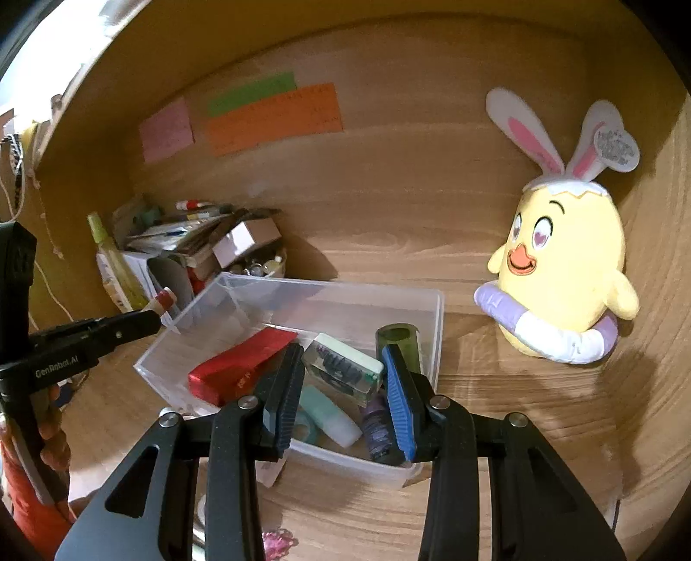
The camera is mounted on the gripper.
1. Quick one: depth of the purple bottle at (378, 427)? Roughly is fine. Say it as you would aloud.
eighteen centimetres
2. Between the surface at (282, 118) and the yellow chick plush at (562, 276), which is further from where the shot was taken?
the surface at (282, 118)
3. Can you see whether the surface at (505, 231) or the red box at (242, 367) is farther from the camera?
the surface at (505, 231)
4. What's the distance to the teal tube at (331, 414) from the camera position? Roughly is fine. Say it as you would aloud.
twenty-one centimetres
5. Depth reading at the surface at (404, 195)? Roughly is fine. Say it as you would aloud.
thirty-one centimetres
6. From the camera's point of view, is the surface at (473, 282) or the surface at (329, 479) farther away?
the surface at (473, 282)
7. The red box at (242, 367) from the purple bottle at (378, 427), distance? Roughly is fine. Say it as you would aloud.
fourteen centimetres
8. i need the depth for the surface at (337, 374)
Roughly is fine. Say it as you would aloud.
eleven centimetres
